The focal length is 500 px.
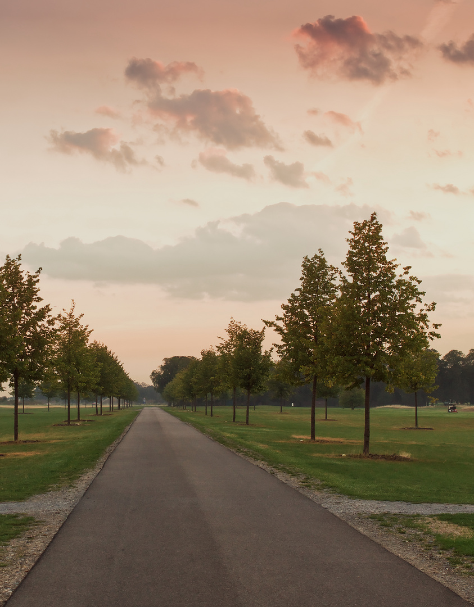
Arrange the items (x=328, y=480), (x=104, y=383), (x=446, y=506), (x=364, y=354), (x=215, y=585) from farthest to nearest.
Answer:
(x=104, y=383) → (x=364, y=354) → (x=328, y=480) → (x=446, y=506) → (x=215, y=585)

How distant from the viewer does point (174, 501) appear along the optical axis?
36.3 feet

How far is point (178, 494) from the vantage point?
1186 cm

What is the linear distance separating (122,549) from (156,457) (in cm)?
1188

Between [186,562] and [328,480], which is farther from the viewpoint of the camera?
[328,480]

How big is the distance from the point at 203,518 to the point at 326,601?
4.22 metres

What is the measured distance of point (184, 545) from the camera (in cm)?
772

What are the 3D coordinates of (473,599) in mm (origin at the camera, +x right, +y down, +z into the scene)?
(2774, 3478, 5844)

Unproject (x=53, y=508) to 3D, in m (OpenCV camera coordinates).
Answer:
(-3.92, 4.37, 10.61)

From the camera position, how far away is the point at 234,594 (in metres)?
5.84

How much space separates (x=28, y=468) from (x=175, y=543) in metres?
11.2

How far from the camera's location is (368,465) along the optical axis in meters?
18.8

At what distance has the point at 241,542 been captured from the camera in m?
7.94

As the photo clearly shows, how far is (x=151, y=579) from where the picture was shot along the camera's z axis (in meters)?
6.33

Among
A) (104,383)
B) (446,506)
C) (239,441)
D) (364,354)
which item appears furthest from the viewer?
(104,383)

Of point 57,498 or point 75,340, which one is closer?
point 57,498

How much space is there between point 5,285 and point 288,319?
1603cm

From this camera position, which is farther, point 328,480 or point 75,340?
point 75,340

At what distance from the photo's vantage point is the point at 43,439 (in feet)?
96.0

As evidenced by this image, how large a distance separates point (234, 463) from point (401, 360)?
8543 millimetres

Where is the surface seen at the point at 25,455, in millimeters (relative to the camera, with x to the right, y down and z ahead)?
(-9006, 6479, 21188)

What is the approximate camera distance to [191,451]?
20.9m

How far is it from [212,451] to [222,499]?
10078mm
